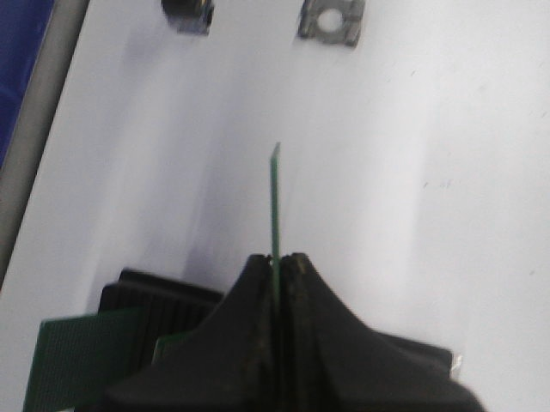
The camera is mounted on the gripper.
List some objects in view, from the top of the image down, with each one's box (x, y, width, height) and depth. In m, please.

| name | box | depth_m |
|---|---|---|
| black metal part | [281, 254, 202, 158] | 0.066 |
| black metal part | [98, 255, 180, 157] | 0.065 |
| black metal part | [99, 269, 124, 104] | 0.313 |
| black metal part | [378, 332, 75, 45] | 0.292 |
| metal bracket | [450, 354, 13, 26] | 0.302 |

